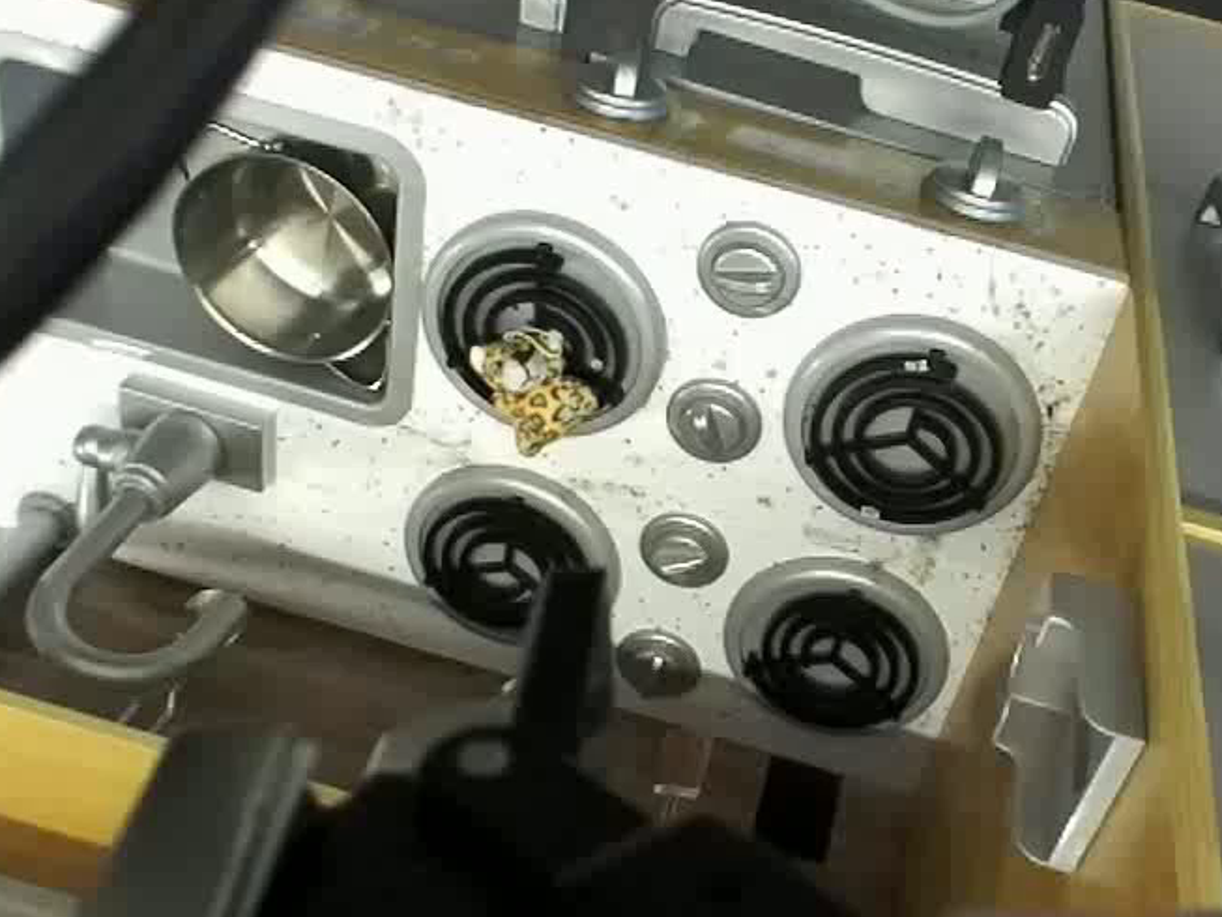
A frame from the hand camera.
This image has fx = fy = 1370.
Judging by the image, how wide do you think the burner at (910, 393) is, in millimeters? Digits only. 128
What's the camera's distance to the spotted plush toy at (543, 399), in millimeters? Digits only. 730
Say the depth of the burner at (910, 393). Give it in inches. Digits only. 27.4
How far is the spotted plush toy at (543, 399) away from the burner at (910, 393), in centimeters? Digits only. 19.4
